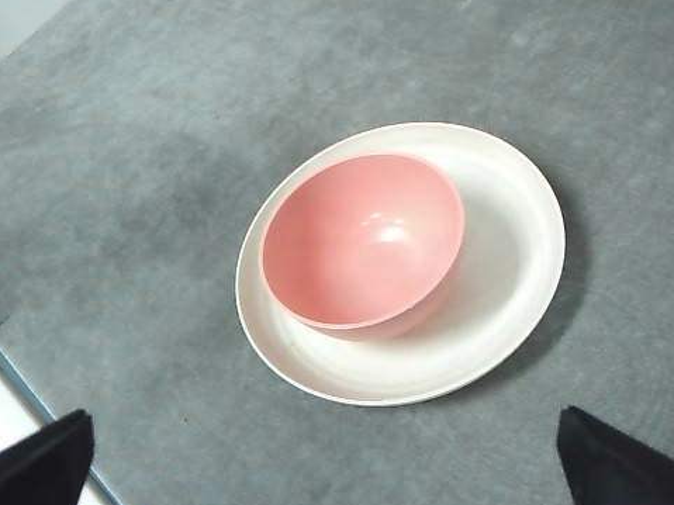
Answer this for the image: pixel 546,109 closer to the camera than pixel 327,83?
Answer: yes
What's the range from the camera to pixel 514,10?
Answer: 50.3 centimetres
Looking at this photo, what's the depth of pixel 107,470?
Answer: 39.1 centimetres
Please verify whether the lens is less than 80 centimetres from pixel 328,124.
Answer: yes
Please compute the straight-line distance between pixel 514,10 and pixel 327,83.
Answer: 15.5 centimetres
Report the depth value at pixel 159,58.
Answer: 62.3 centimetres
What depth would a depth sensor at the camera report for pixel 391,61?
Answer: 51.6 centimetres
Tell me the distance between pixel 328,124 and pixel 546,109.
Answer: 16.0 centimetres
